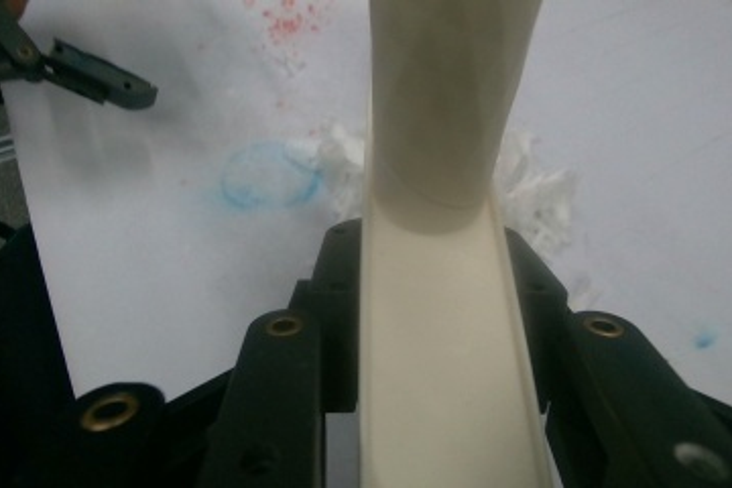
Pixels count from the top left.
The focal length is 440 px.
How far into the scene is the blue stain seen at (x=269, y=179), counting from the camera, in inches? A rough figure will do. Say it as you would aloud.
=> nine inches
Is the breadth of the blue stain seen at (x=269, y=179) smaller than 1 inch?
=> no
